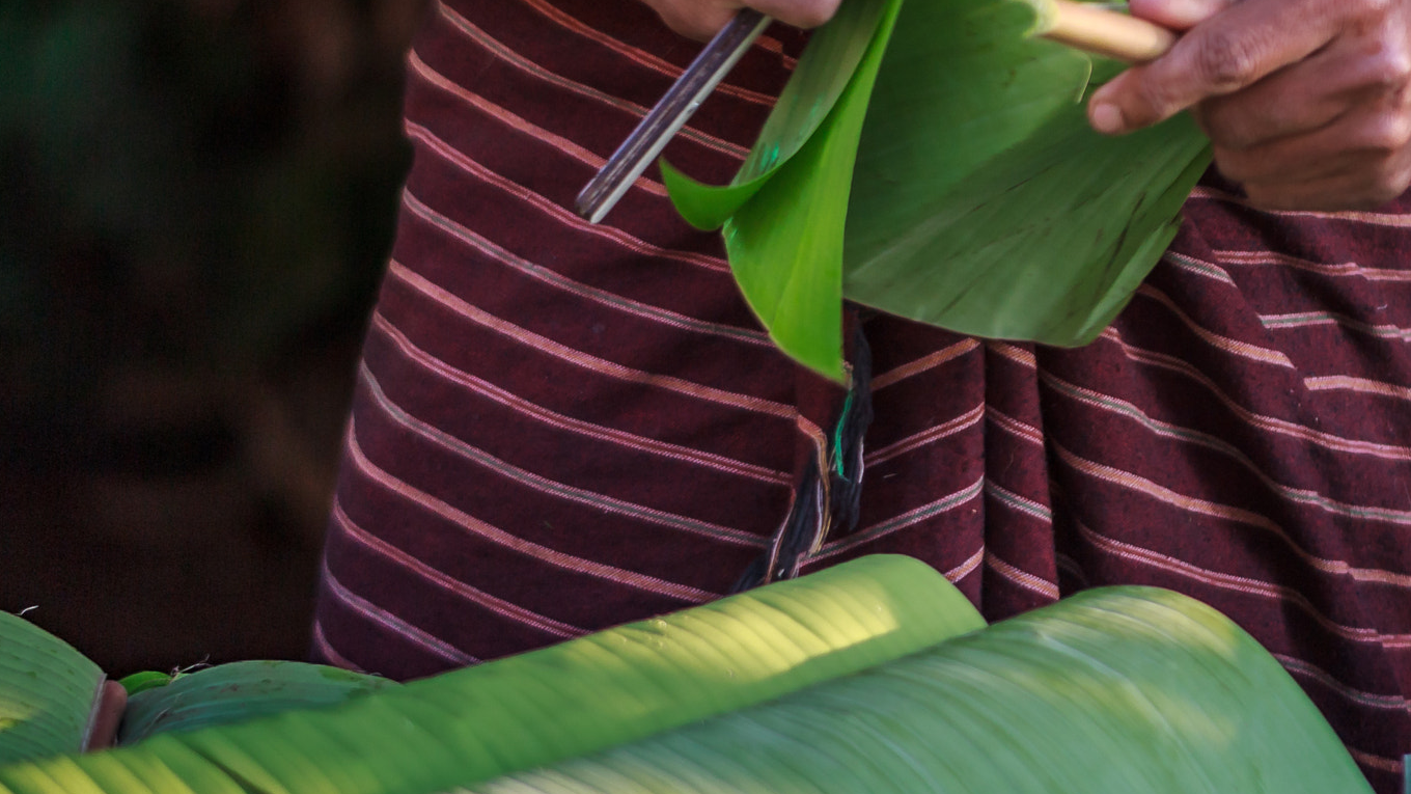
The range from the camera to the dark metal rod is 699 mm.
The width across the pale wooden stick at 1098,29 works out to 13 mm.
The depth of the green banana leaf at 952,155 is 723 mm.
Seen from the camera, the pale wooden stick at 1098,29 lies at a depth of 646 mm.
